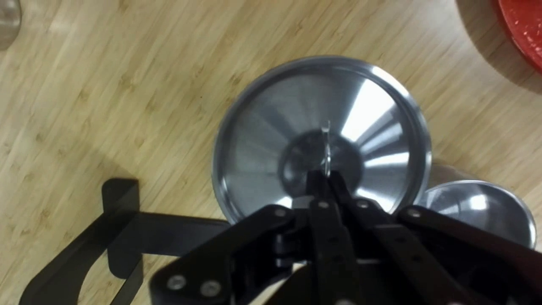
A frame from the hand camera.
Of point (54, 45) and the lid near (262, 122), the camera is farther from point (54, 45).
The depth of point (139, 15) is 26 cm.
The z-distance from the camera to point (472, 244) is 10 cm.
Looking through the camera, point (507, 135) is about 28 cm away.
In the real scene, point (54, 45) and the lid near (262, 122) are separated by 22 cm, point to point.
